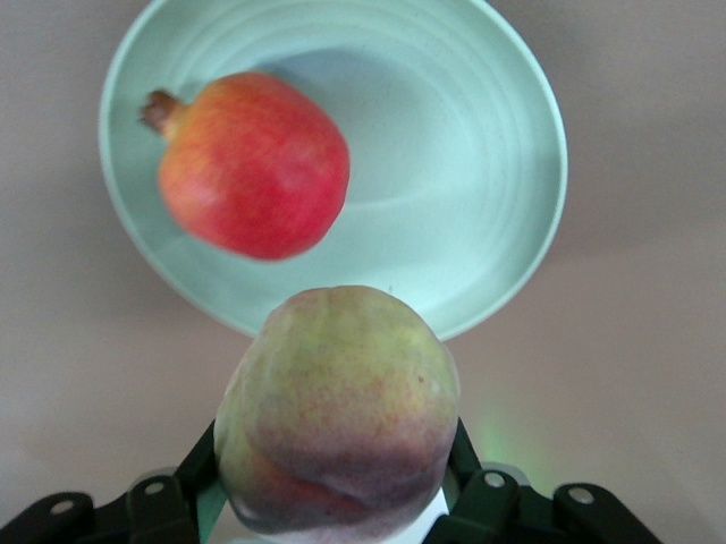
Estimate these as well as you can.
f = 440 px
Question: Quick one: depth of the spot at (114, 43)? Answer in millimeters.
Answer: It's roughly 200 mm from the lens.

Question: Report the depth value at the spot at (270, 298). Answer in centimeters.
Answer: The camera is 28.4 cm from the spot at (270, 298).

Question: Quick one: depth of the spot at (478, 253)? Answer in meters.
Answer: Its depth is about 0.248 m.

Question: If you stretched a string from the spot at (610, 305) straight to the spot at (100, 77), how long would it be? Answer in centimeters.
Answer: I get 31.8 cm.

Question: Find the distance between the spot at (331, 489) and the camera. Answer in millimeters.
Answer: The camera is 103 mm from the spot at (331, 489).

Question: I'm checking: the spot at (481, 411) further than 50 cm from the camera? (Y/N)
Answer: N

